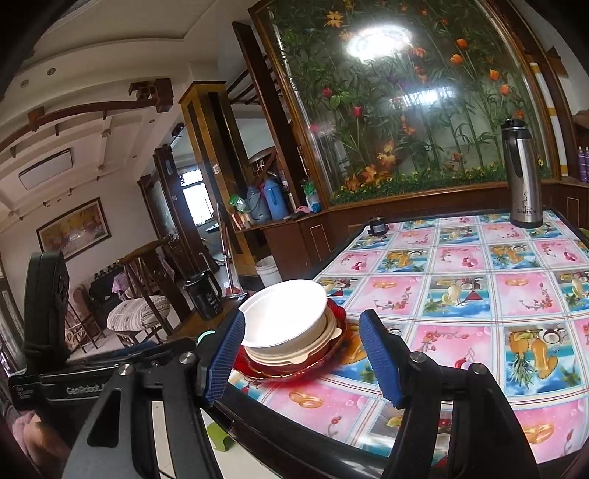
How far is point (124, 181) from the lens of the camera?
144.92 inches

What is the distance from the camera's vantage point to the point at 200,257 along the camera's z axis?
3.545 m

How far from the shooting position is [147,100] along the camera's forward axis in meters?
1.537

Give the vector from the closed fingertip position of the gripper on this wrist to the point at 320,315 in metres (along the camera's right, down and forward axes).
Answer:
(0.025, 0.042, 0.151)

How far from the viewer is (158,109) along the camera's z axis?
169.7 cm

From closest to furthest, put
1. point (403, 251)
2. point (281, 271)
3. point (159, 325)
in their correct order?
1. point (403, 251)
2. point (159, 325)
3. point (281, 271)

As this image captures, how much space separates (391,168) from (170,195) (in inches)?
133.52

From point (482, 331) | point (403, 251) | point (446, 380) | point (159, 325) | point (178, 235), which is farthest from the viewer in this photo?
point (178, 235)

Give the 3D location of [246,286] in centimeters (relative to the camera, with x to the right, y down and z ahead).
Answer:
(-63.8, 39.6, 261.4)

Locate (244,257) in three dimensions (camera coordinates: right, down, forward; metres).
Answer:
(-0.615, 0.040, 2.437)

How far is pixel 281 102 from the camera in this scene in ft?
5.477

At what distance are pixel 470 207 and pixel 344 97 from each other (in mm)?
1122

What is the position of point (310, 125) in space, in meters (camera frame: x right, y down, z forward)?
(0.080, -0.986, 1.554)

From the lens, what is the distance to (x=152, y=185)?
12.801 feet

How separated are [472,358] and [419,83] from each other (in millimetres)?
1521

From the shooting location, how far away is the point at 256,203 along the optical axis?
6.547 ft

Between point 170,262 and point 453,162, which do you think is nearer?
point 453,162

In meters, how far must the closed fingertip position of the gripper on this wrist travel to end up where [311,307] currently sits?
0.193

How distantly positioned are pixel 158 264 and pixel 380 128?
1.646m

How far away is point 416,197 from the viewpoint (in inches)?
50.65

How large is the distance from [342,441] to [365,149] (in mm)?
1589

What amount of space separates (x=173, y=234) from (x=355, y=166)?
379.0 centimetres

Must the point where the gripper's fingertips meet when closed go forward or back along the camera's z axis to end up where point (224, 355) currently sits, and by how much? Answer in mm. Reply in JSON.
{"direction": "back", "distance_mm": 46}

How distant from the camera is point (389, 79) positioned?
107.2 cm

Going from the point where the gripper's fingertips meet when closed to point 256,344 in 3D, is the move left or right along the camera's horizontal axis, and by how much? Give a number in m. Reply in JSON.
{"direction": "left", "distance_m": 0.056}

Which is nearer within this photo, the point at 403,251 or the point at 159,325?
the point at 403,251

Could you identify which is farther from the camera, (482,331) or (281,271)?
(281,271)
